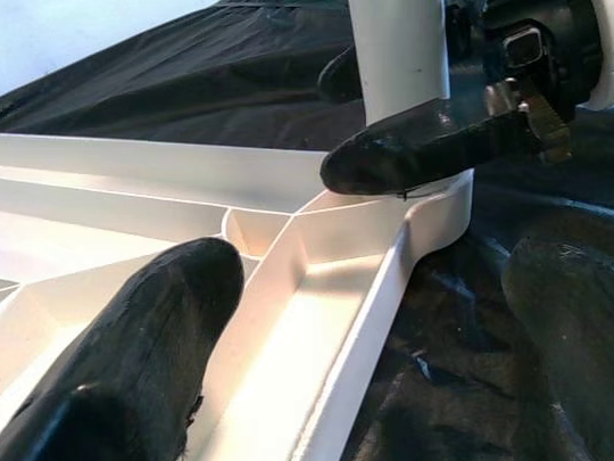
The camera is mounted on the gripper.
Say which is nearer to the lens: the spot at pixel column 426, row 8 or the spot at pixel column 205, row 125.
The spot at pixel column 426, row 8
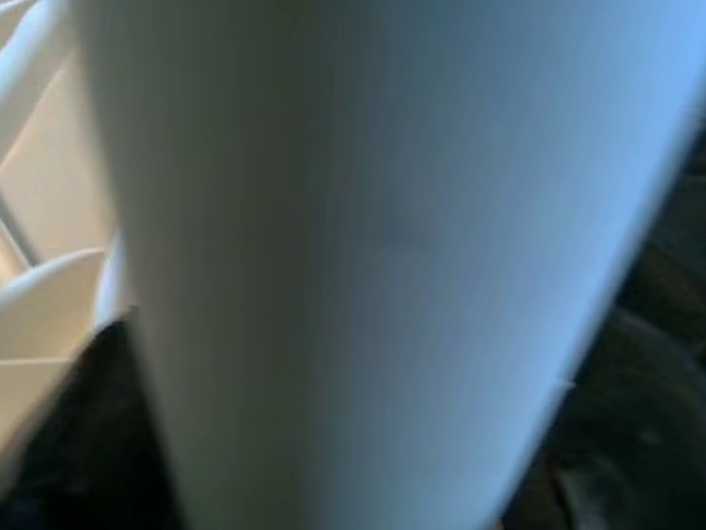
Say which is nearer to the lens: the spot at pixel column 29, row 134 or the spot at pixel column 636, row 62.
The spot at pixel column 636, row 62
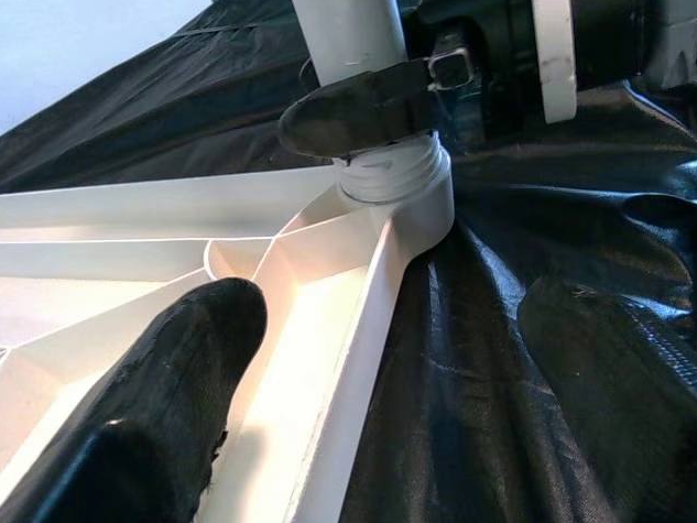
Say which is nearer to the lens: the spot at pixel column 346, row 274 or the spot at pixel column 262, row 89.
The spot at pixel column 346, row 274
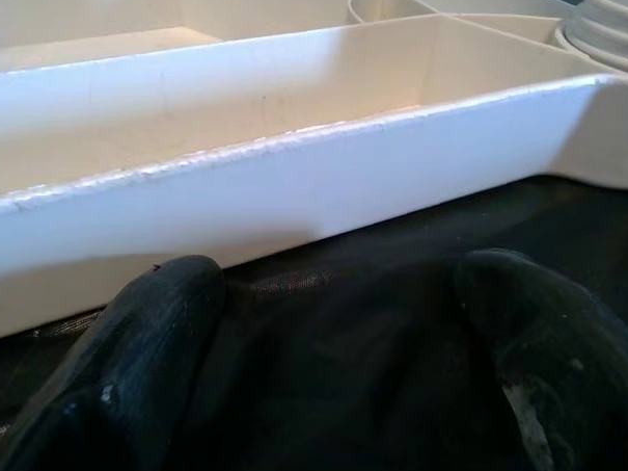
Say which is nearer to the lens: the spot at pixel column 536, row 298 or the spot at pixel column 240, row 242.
The spot at pixel column 536, row 298
